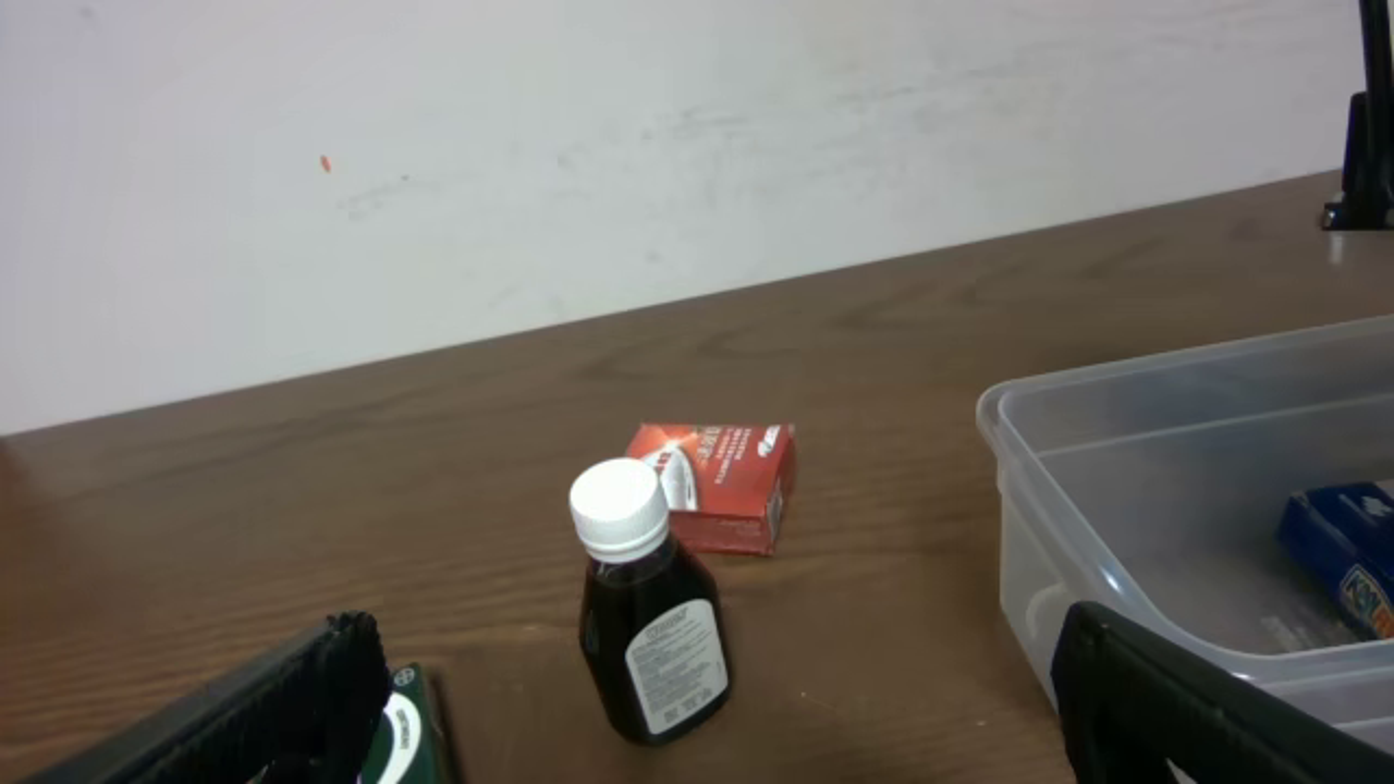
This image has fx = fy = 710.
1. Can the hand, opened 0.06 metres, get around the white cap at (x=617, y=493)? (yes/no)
Yes.
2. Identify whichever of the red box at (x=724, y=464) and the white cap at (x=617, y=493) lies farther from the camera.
The farther one is the red box.
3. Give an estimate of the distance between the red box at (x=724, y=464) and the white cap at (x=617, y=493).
It comes to 5.2 inches.
